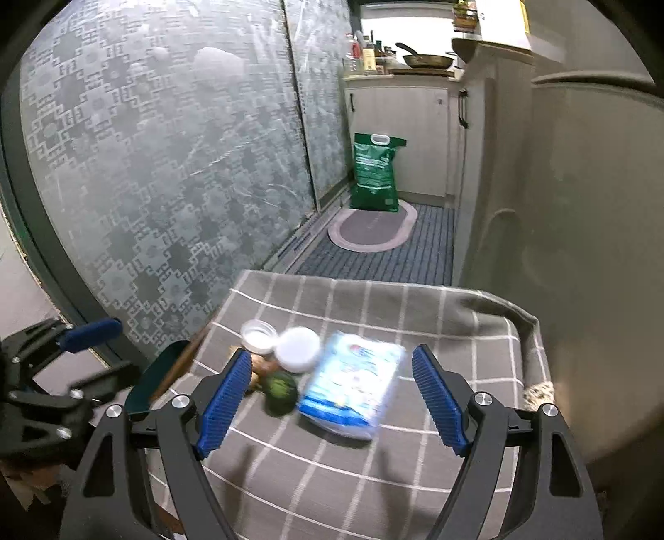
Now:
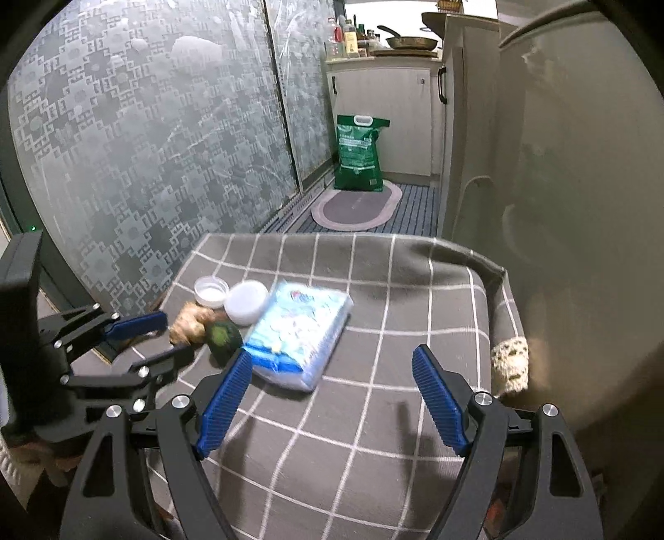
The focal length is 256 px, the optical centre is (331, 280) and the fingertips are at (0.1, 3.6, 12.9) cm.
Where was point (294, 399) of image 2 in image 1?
[356, 448]
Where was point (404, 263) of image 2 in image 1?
[452, 315]
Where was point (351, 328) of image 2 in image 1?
[403, 378]
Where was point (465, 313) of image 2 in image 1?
[505, 363]
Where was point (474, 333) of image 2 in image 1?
[512, 382]
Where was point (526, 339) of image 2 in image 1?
[552, 383]
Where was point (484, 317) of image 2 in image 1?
[519, 366]
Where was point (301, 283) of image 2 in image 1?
[353, 332]
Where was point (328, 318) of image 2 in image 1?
[388, 372]
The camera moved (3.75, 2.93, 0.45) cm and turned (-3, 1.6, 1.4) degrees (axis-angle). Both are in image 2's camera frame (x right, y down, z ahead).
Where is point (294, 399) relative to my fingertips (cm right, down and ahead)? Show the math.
Match in image 1: (356, 448)
Lens distortion: too large to triangulate
Estimated depth ≈ 14.3 cm
Right of the camera ≈ -2.3 cm
Down from the camera ≈ 7.3 cm
From the fingertips = (right, down, depth) − fingertips = (-2.3, 7.3, 14.3) − (0.1, 3.6, 12.9) = (-2.4, 3.7, 1.4) cm
Between the fingers? no
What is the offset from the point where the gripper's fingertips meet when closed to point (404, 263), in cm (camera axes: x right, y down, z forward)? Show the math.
Match in image 1: (452, 315)
Lens distortion: too large to triangulate
Estimated depth ≈ 18.6 cm
Right of the camera ≈ 5.5 cm
Down from the camera ≈ -1.3 cm
From the fingertips = (right, down, depth) − fingertips = (5.5, -1.3, 18.6) − (0.1, 3.6, 12.9) = (5.4, -4.9, 5.7) cm
Between the fingers? no
